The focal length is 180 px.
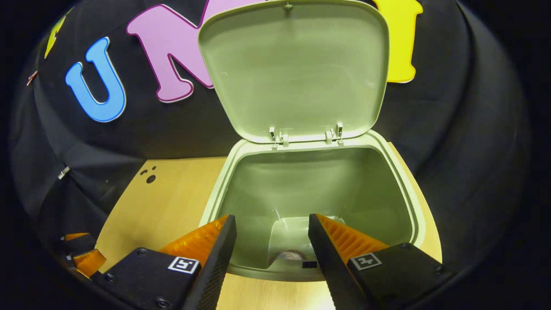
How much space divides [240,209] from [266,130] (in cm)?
12.4

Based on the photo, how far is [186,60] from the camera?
0.287m

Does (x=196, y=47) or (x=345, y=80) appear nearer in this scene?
(x=345, y=80)

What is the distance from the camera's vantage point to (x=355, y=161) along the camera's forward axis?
0.820 ft

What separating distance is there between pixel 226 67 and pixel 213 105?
26.9cm

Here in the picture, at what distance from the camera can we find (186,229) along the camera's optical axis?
0.415 meters

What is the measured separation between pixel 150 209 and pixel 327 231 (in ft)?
2.038

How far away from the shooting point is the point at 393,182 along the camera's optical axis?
15.5 centimetres

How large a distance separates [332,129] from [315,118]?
0.096 ft

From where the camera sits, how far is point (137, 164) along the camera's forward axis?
2.231 ft

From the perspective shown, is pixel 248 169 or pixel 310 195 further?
pixel 310 195

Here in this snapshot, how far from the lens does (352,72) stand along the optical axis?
0.149 meters

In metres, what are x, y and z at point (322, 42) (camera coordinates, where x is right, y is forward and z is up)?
(0.045, 0.128, 0.118)

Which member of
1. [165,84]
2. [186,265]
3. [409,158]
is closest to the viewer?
[186,265]

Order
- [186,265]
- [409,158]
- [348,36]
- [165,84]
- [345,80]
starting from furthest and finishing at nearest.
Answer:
[409,158] → [165,84] → [345,80] → [348,36] → [186,265]

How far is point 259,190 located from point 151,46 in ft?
1.379

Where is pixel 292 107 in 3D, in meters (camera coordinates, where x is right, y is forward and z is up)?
(0.020, 0.195, 0.061)

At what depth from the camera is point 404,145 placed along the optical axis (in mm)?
522

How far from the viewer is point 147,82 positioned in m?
0.318

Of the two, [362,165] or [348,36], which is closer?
[348,36]

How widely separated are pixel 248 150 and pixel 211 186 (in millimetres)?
371

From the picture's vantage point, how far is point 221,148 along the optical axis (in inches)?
22.72

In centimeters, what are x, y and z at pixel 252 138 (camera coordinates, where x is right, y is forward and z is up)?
(-3.1, 23.6, 2.5)
